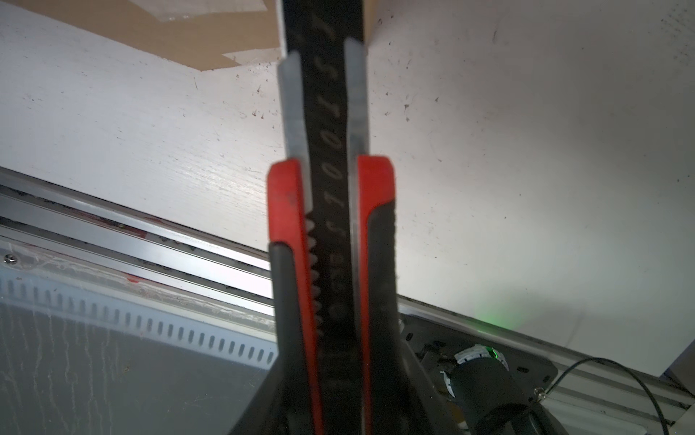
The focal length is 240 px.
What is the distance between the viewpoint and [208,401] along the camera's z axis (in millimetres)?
293

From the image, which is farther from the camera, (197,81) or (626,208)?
(626,208)

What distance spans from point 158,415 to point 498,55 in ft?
1.656

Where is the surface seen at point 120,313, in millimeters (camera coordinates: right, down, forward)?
(-236, 97, 254)

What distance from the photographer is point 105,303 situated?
0.820ft

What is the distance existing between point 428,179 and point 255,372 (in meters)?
0.277

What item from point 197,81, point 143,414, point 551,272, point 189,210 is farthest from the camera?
point 143,414

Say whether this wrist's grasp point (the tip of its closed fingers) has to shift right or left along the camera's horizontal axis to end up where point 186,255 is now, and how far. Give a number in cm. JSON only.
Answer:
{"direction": "left", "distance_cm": 15.6}

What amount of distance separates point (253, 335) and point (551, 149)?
0.341 meters

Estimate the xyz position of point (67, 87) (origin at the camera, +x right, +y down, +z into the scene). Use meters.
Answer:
(-0.221, -0.093, 0.193)

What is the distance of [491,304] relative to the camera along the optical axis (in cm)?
26.6

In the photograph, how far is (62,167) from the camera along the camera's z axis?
211mm

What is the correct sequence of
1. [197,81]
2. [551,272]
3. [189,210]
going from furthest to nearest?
1. [551,272]
2. [189,210]
3. [197,81]

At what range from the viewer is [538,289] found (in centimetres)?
26.2

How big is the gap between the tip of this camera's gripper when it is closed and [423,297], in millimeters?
189

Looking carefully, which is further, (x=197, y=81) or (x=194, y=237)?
(x=194, y=237)

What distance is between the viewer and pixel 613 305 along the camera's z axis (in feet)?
0.890

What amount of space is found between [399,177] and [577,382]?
339mm

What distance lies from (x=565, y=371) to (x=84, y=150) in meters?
0.538

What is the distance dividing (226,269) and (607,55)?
37.6 centimetres

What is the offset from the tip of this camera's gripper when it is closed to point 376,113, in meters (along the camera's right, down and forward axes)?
(0.026, -0.129, 0.110)

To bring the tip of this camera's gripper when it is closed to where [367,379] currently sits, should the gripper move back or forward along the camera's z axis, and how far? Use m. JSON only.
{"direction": "back", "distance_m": 0.037}

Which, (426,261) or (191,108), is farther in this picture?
(426,261)

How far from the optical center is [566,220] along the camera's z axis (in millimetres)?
239

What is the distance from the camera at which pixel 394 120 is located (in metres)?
0.207

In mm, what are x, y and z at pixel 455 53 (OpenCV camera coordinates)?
(86, -118, 193)

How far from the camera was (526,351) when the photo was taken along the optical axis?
0.284m
